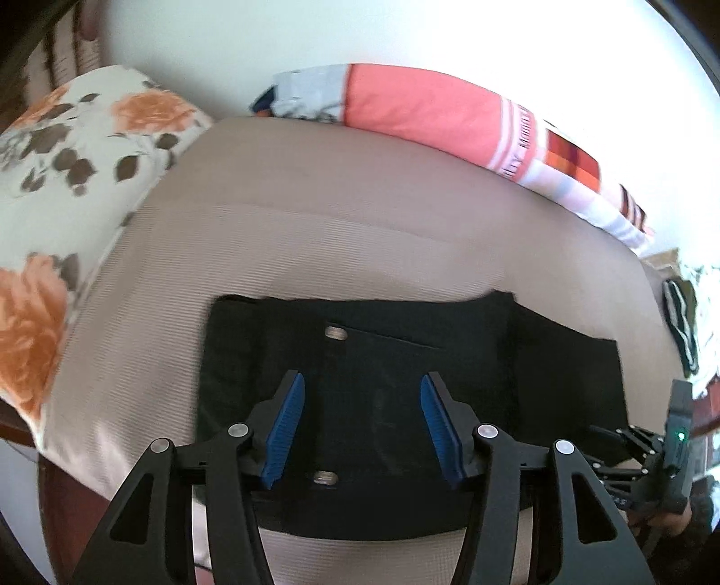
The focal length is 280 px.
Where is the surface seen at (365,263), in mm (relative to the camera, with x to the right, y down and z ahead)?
(5, -43, 296)

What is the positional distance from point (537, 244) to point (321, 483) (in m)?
0.451

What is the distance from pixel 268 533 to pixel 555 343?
363 mm

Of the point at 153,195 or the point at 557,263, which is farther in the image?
the point at 557,263

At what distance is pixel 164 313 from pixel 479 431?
279 millimetres

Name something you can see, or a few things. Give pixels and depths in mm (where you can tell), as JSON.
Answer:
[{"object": "dark striped garment", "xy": [680, 324]}, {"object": "floral pillow", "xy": [68, 180]}, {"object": "beige bed cover", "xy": [338, 225], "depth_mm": 317}, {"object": "pants", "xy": [563, 383], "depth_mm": 253}]

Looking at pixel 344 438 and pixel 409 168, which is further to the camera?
pixel 409 168

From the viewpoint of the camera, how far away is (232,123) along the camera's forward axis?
0.415 m

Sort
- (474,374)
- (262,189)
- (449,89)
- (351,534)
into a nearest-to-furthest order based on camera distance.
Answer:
(351,534) → (474,374) → (262,189) → (449,89)

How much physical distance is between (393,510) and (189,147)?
574mm

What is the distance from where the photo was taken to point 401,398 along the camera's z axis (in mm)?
208

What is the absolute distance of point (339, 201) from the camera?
34.0cm

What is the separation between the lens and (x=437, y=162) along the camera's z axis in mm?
443

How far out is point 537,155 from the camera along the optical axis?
392 mm

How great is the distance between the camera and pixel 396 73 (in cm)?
37.2

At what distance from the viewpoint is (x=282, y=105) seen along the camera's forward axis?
42.4cm

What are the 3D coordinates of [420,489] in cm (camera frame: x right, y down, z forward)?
(4.5, 14.3, 17.4)

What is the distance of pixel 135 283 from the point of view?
0.230 metres
